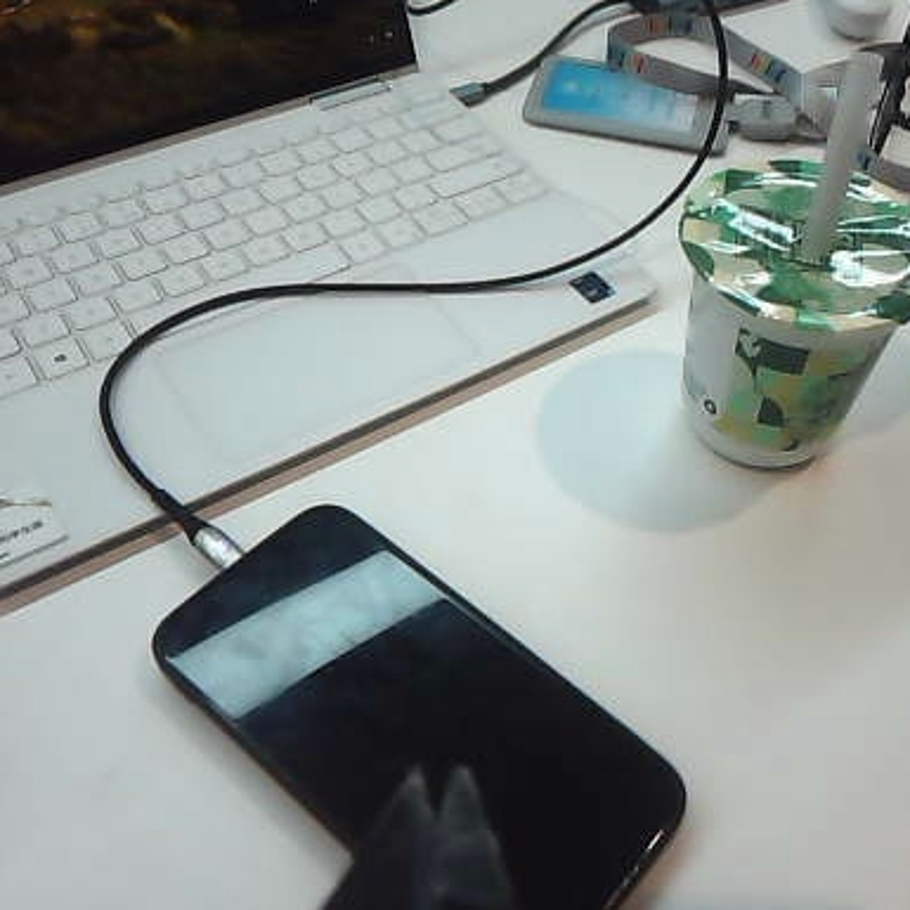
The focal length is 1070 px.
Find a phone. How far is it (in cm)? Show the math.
Position in the image: (327, 648)
Edge pixels: (220, 575), (624, 895)
Size in pixels = sqrt((624 - 220)^2 + (895 - 575)^2) = 515 px
Physical size ≈ 16.1 cm
Depth = focal length * physical size / size in pixels = 1070 * 16.1 / 515 = 33.5 cm
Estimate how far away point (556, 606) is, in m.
0.373
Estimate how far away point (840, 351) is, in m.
0.356
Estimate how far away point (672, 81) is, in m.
0.586
